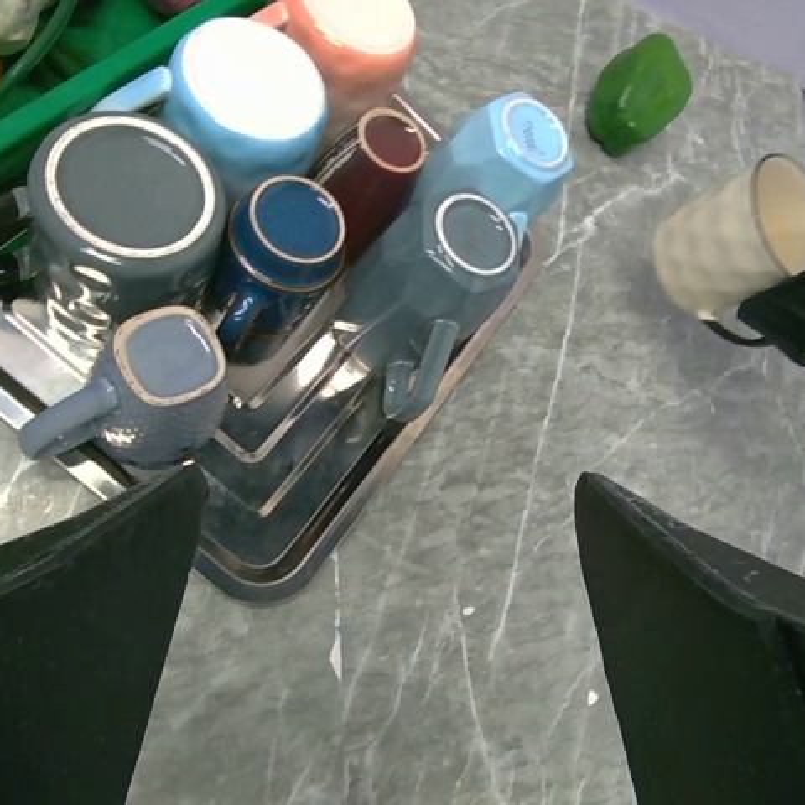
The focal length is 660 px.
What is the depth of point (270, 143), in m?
0.33
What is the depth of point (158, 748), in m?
0.32
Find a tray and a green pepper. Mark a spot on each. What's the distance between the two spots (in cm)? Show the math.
Tray: pixel (284, 562), depth ≈ 36.0 cm
Green pepper: pixel (638, 93), depth ≈ 53.7 cm
Gap in the image plane ≈ 42.9 cm
Depth gap = 53.7 − 36.0 = 17.7 cm
Total distance = √(gap in the image plane² + depth gap²) = √(42.9² + 17.7²) = 46.4 cm
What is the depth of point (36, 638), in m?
0.09
